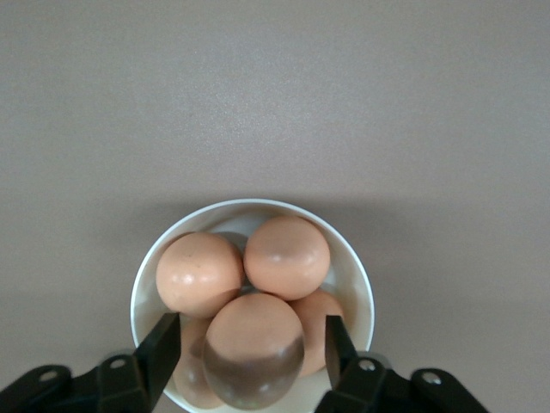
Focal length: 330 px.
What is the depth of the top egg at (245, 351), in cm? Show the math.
Actual size ≈ 4.3 cm
Edge pixels: (204, 351), (303, 351)
Apparent size = 303 - 204 = 99 px
Distance from the camera = focal length × actual size / apparent size = 330 × 4.3 / 99 = 14.3 cm
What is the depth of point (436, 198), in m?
0.20
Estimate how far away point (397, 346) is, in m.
0.21
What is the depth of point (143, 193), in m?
0.20
